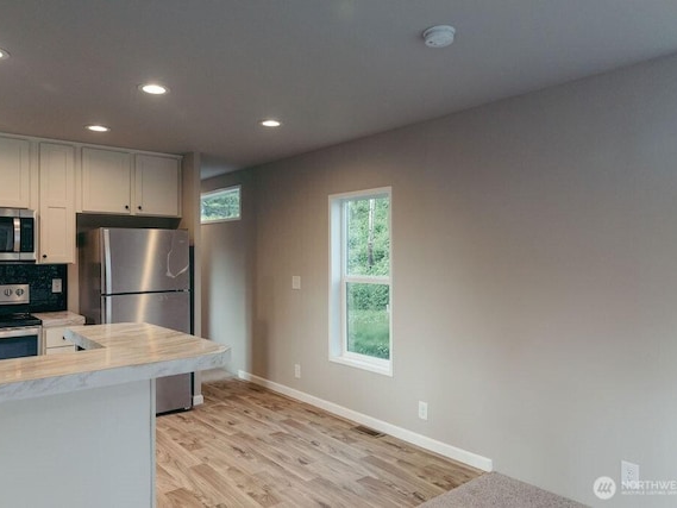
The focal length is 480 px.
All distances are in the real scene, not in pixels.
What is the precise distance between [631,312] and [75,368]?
2.56 m

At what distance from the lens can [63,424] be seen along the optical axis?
1508 millimetres

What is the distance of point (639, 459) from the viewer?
2.47m

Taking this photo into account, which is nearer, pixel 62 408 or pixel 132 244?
pixel 62 408

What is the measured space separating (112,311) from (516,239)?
124 inches

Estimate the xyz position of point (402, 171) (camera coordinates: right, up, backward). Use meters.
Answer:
(0.50, 0.64, -3.70)

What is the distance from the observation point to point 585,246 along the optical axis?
268 centimetres

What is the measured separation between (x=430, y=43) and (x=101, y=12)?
55.4 inches

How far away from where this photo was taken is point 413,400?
3601 mm

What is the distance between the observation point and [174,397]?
424cm

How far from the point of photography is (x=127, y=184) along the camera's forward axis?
4.33m

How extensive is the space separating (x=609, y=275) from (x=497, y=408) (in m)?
1.09

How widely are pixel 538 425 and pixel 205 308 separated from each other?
4.49m

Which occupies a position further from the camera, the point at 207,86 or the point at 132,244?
the point at 132,244

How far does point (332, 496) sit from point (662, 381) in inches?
73.4

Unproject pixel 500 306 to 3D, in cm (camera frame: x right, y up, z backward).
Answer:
(104, -34, -307)

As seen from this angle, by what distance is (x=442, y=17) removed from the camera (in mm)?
1988

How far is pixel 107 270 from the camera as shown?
3.86m

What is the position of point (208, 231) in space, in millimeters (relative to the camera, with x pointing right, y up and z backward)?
(-1659, 289, -6051)

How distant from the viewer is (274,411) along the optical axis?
434cm

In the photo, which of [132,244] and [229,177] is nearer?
[132,244]

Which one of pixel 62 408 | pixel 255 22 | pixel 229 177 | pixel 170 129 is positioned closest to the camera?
pixel 62 408

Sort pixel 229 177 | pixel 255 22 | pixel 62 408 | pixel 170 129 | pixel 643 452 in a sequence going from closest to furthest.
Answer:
pixel 62 408 < pixel 255 22 < pixel 643 452 < pixel 170 129 < pixel 229 177
